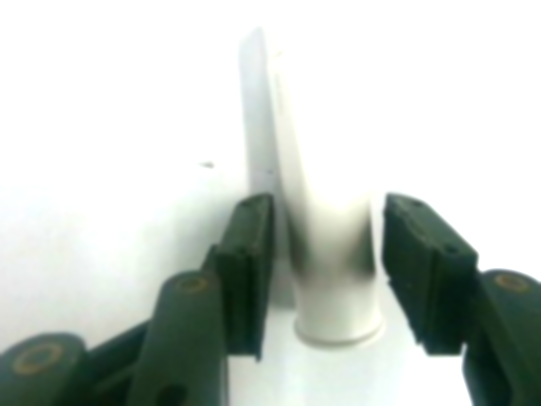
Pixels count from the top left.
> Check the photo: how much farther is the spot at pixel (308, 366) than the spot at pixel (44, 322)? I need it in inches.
0.8 in
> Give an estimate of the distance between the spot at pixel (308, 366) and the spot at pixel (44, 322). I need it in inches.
3.2 in
